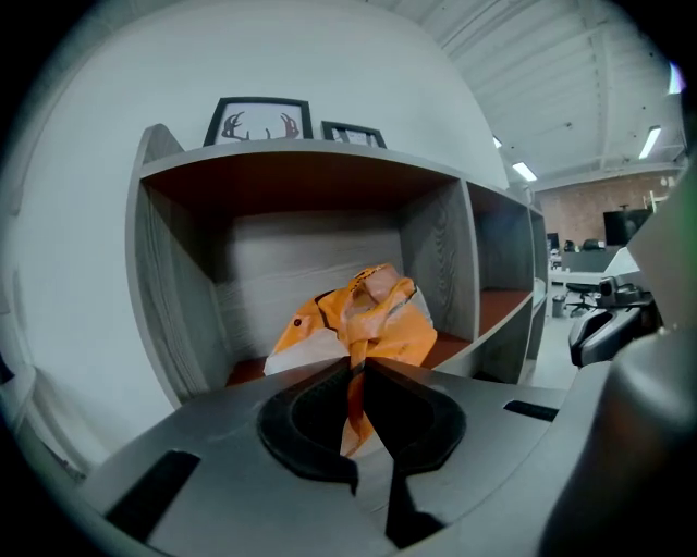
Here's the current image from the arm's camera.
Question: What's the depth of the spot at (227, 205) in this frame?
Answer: 14.6 cm

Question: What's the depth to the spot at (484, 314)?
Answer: 24.3 cm

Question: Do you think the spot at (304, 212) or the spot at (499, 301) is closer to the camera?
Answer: the spot at (304, 212)

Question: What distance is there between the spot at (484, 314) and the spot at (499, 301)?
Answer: 8.8 cm

